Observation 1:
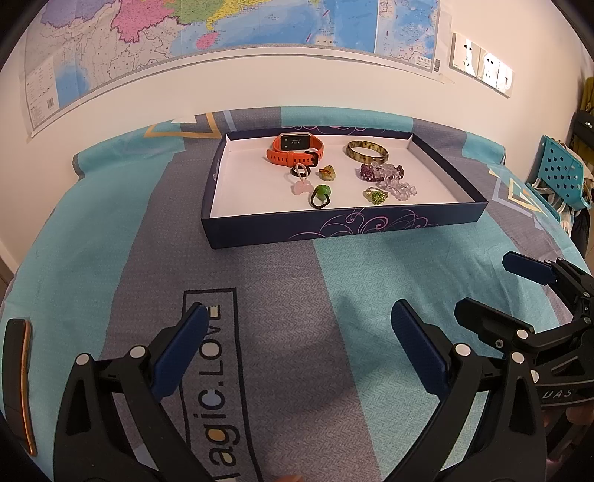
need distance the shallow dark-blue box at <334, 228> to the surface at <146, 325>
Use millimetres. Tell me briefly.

Around 160 millimetres, point to point.

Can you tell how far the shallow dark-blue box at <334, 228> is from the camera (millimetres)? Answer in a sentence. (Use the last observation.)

It's 181 millimetres away.

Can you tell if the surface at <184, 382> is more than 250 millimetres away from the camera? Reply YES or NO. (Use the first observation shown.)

NO

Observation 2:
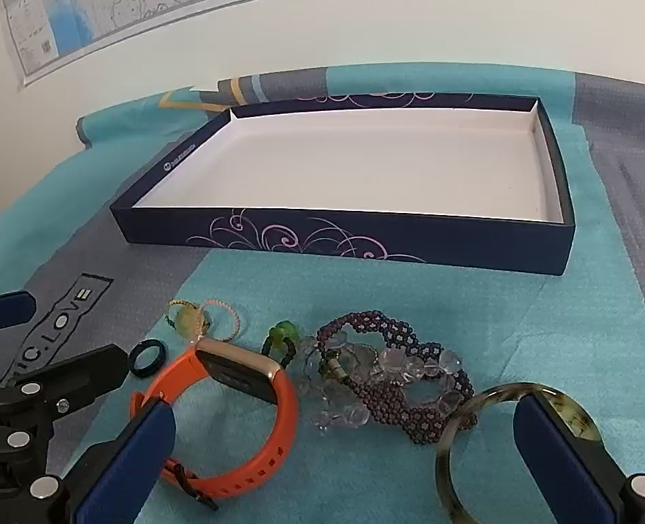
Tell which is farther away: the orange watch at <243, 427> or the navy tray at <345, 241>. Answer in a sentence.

The navy tray is deeper.

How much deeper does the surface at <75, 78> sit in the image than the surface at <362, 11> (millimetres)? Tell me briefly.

Looks like 180 millimetres.

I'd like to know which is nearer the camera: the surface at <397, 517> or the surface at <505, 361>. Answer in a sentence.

I'd say the surface at <397, 517>.

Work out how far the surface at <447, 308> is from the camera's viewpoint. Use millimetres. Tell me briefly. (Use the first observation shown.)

Somewhere near 142 millimetres.

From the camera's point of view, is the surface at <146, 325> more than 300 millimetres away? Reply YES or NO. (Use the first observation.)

NO

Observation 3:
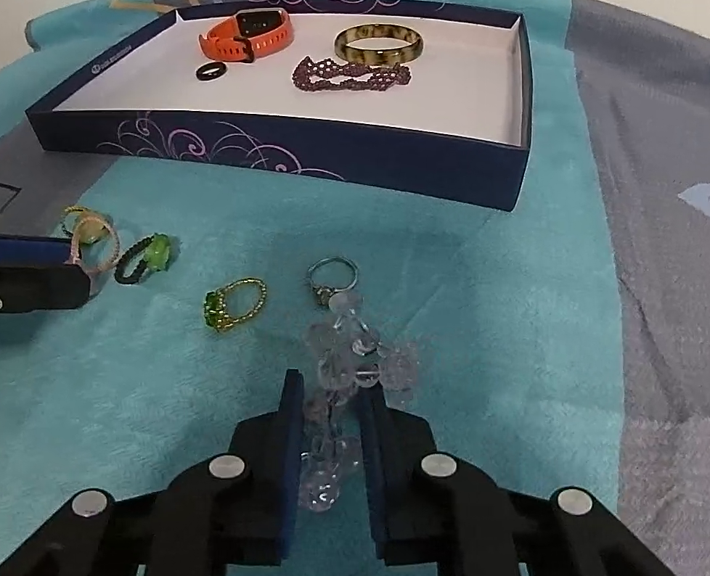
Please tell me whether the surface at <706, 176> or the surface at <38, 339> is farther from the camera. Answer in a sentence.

The farther one is the surface at <706, 176>.

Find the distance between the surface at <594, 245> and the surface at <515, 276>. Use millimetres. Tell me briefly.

Looks like 42 millimetres.

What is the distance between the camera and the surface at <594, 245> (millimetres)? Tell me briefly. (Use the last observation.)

161 millimetres.

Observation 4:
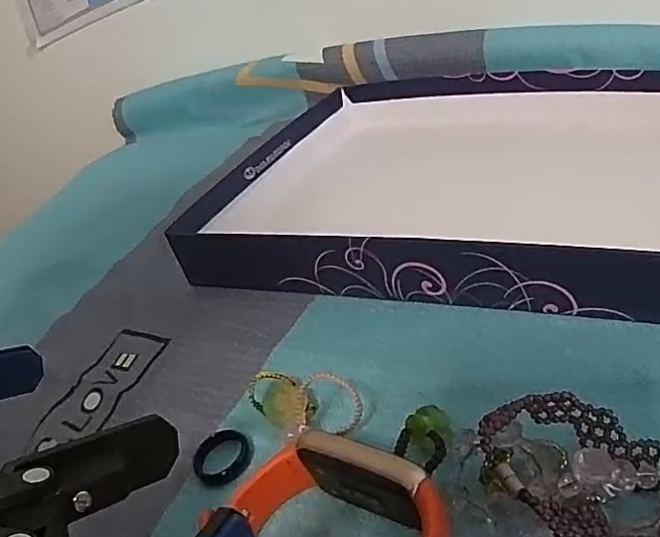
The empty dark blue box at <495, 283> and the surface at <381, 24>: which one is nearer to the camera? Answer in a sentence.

The empty dark blue box at <495, 283> sits closer.

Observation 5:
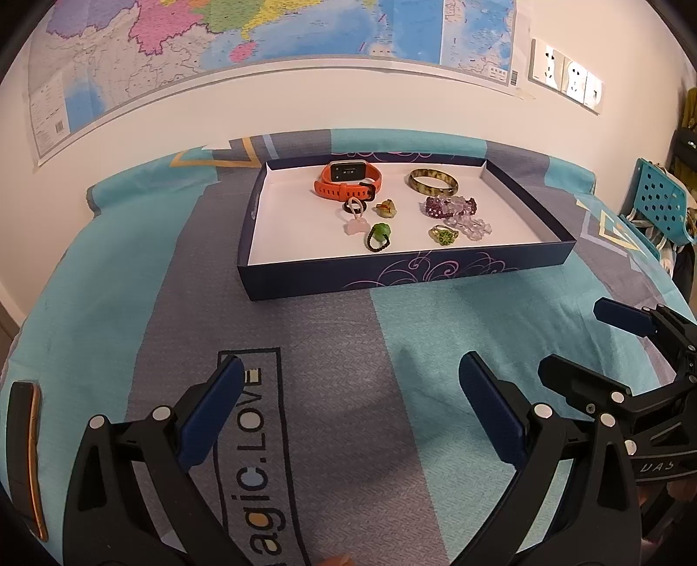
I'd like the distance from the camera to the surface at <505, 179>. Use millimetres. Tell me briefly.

Close to 286 millimetres.

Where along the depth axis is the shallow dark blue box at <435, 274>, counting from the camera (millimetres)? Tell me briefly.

186 millimetres.

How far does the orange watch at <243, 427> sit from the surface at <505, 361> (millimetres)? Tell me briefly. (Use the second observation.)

Close to 111 millimetres.

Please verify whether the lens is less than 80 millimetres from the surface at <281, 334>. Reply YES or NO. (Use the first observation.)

NO

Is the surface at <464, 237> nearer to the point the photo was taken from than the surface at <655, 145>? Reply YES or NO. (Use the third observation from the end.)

YES

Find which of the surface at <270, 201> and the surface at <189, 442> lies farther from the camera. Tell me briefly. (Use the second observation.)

the surface at <270, 201>

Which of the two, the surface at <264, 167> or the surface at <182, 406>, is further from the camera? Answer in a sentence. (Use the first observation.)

The surface at <264, 167> is further away.

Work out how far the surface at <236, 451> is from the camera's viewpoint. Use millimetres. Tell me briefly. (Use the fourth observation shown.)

Depth: 207 millimetres.

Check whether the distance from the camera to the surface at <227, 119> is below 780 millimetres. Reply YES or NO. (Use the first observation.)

YES

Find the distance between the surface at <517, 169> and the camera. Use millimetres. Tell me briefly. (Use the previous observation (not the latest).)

305 millimetres, roughly.

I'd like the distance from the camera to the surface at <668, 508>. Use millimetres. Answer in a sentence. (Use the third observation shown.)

It's 94 millimetres away.

